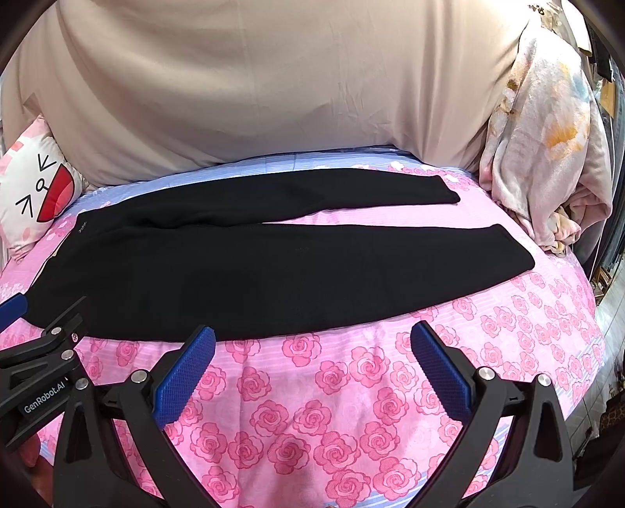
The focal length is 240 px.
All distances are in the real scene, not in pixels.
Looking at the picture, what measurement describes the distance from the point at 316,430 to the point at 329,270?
0.180 meters

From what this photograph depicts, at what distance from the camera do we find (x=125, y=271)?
0.266 metres

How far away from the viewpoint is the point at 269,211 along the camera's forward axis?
14.38 inches

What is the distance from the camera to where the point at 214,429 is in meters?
0.156

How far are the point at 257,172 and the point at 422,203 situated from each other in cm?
36.1

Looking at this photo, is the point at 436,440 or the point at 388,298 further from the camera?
the point at 388,298

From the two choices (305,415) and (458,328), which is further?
(458,328)

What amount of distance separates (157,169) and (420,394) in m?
0.696

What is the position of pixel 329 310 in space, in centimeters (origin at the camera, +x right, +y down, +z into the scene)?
(2.1, 5.7, 25.1)

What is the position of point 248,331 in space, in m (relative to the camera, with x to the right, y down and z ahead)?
(-0.062, 0.076, 0.230)

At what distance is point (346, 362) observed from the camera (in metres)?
0.215

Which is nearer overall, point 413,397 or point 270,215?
point 413,397

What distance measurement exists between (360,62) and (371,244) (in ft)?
1.319

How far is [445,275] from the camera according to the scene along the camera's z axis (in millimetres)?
284

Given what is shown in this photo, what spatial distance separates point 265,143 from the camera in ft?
1.772

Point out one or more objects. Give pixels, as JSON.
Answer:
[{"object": "floral blanket", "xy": [547, 149]}]

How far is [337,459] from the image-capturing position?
0.143m

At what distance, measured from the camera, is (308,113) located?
0.476 metres
